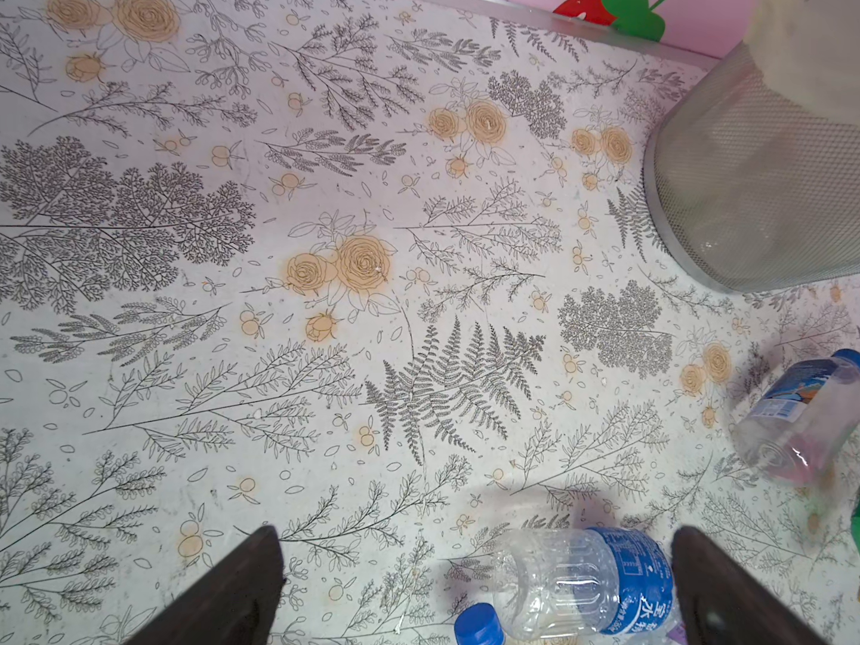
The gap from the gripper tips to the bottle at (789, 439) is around 15.8 inches.
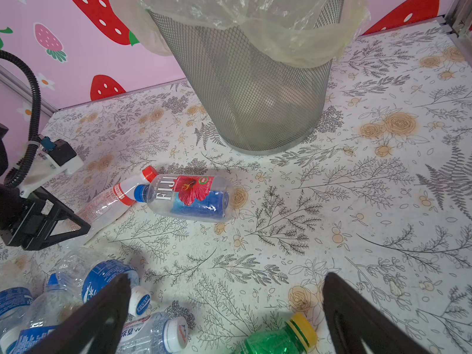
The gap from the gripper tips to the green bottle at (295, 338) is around 7.2 inches.
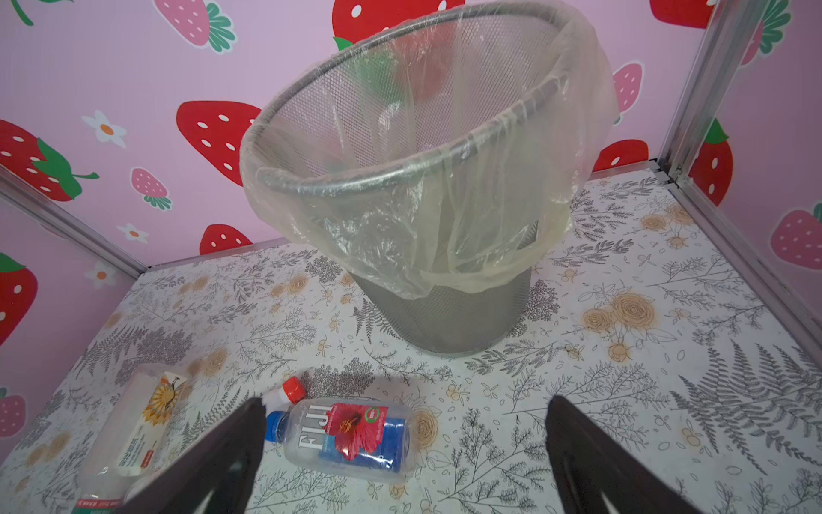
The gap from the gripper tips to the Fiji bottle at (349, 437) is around 9.2 inches.
